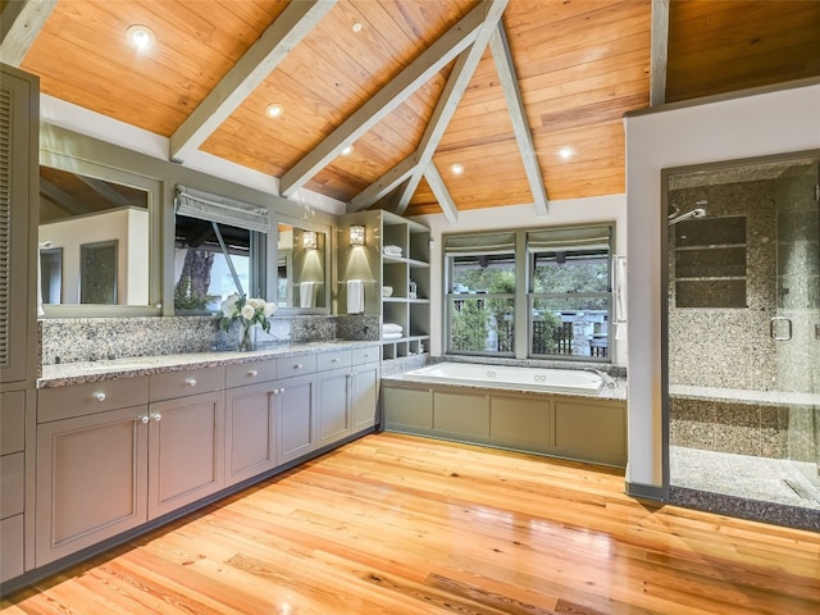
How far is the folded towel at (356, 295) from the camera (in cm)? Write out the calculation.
Opposite edges: (355, 280), (355, 313)
Actual size ≈ 34.7 cm
Size in pixels = 313 − 280 = 33 px
Focal length ≈ 430 px
Distance from the camera = focal length × actual size / size in pixels = 430 × 34.7 / 33 = 452.2 cm
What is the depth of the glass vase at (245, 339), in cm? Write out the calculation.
Opposite edges: (245, 325), (245, 352)
Actual size ≈ 20.8 cm
Size in pixels = 352 − 325 = 27 px
Distance from the camera = focal length × actual size / size in pixels = 430 × 20.8 / 27 = 331.3 cm
